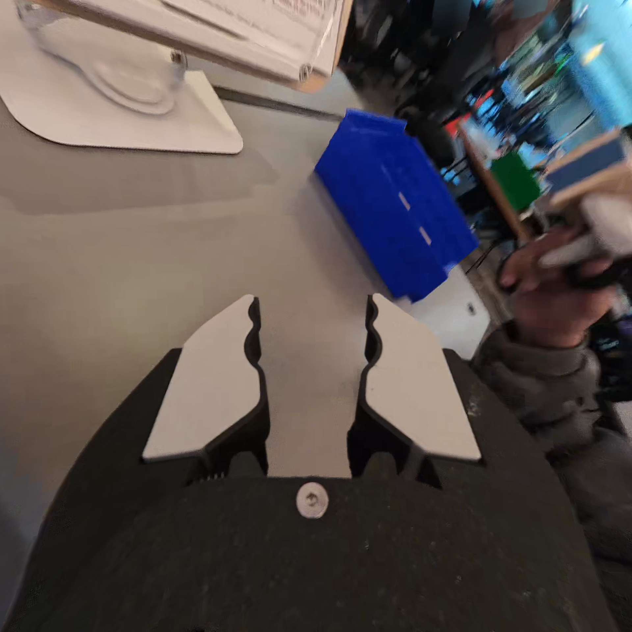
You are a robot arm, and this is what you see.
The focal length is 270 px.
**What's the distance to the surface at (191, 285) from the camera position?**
258 mm

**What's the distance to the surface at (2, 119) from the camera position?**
214 mm

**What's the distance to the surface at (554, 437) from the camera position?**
378 mm

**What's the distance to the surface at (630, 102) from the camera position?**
3734 mm

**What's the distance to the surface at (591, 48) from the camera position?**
3638 mm

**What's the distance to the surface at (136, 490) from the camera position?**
54 mm

